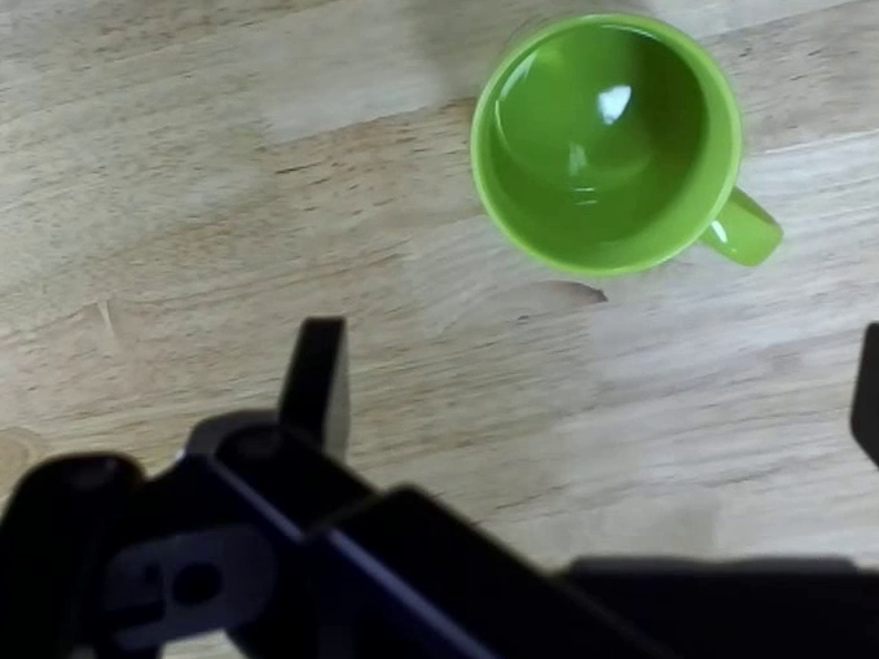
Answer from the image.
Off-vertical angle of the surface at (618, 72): 77°
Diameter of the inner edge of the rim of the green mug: 8 cm
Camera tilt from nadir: 24°
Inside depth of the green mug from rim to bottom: 9 cm
